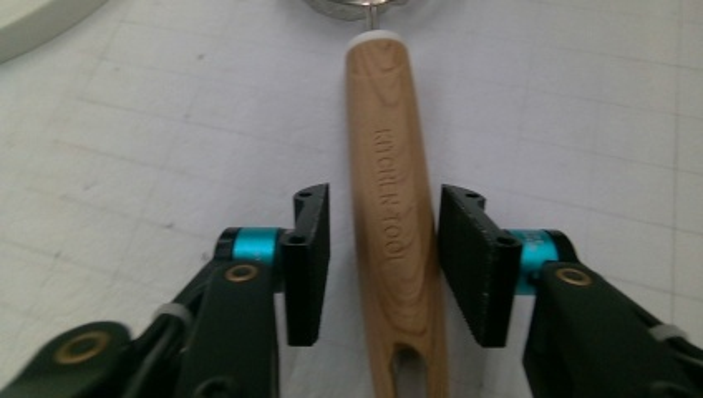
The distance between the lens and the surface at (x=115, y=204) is 12.6 cm.
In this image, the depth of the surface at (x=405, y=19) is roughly 14.1 cm.
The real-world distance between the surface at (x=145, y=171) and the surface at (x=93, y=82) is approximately 5.0 cm.
